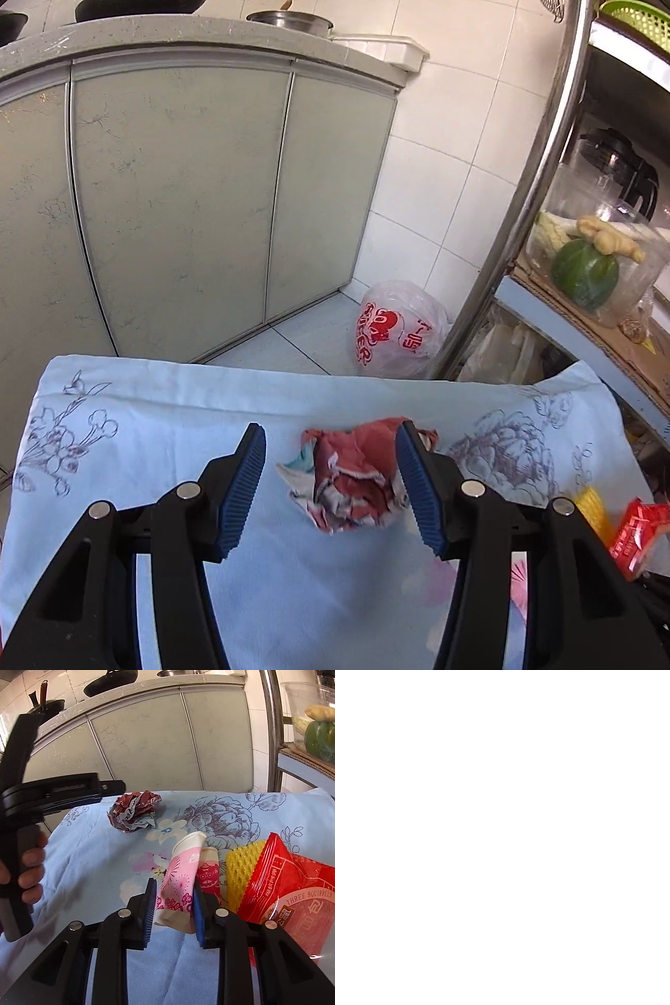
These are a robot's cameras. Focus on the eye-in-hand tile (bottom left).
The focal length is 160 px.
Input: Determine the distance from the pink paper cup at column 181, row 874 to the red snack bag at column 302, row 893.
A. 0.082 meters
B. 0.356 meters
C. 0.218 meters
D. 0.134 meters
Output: A.
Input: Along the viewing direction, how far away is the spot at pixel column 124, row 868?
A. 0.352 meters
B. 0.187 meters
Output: B.
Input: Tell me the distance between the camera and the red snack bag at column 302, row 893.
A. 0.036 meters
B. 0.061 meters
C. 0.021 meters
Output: B.
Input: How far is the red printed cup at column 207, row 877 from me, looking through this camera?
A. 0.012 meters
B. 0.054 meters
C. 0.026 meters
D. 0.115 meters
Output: D.
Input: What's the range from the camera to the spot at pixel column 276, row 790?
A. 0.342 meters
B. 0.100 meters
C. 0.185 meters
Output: A.
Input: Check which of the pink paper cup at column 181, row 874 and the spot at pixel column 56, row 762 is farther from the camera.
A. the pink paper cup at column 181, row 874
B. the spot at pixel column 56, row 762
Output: B.
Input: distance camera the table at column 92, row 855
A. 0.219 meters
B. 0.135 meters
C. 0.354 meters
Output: A.
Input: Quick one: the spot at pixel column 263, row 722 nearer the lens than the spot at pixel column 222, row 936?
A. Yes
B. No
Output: B.
